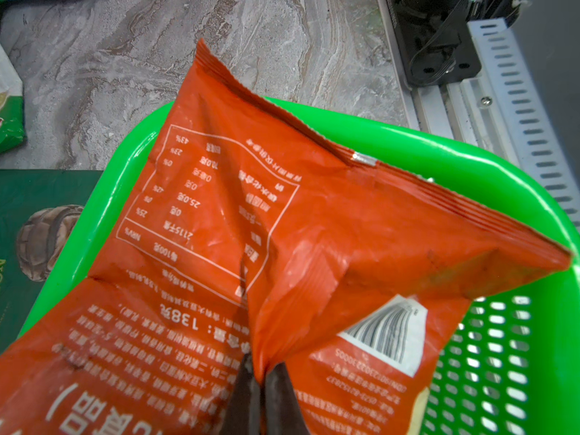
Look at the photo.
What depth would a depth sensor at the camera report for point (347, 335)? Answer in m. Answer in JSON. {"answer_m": 0.09}
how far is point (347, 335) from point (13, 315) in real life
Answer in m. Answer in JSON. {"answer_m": 0.28}
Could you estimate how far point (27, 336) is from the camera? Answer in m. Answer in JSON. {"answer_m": 0.08}
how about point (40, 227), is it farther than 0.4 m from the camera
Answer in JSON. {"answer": false}
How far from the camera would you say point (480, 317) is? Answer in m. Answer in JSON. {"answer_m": 0.16}
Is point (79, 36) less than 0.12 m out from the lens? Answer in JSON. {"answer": false}
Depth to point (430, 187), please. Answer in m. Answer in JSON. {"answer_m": 0.11}
